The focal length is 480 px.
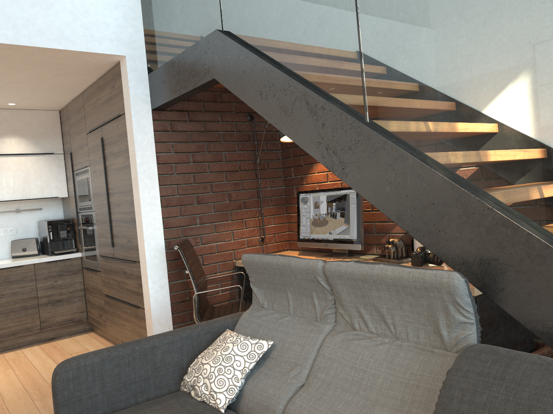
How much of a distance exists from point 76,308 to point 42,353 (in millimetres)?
623

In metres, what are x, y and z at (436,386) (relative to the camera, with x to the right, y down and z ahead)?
(0.51, 0.57, 1.53)

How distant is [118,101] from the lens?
12.3 feet

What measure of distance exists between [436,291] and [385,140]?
2.05ft

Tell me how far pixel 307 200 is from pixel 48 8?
2.30 m

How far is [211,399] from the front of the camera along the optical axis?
2048 mm

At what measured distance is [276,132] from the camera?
14.3ft

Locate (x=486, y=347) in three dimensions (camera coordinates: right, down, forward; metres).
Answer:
(0.63, 0.42, 1.44)

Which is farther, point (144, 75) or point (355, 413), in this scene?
point (144, 75)

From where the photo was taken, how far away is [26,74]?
148 inches

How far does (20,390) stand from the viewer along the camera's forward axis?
356 centimetres

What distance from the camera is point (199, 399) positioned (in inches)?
83.1

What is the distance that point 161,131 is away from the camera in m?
3.70

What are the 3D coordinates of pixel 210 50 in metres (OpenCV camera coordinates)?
(-0.39, -0.94, 2.86)

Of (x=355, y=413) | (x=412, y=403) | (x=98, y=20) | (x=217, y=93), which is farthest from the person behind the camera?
(x=217, y=93)

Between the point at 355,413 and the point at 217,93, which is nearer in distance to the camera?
the point at 355,413

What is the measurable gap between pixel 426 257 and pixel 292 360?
51.9 inches

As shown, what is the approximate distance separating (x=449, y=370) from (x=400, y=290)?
34 cm

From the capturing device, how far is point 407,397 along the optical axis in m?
1.58

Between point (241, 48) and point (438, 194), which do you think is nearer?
point (438, 194)

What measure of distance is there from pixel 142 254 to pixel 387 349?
7.75 feet

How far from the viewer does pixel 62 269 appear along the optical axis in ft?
16.2

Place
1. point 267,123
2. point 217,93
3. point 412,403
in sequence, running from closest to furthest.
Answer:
point 412,403
point 217,93
point 267,123
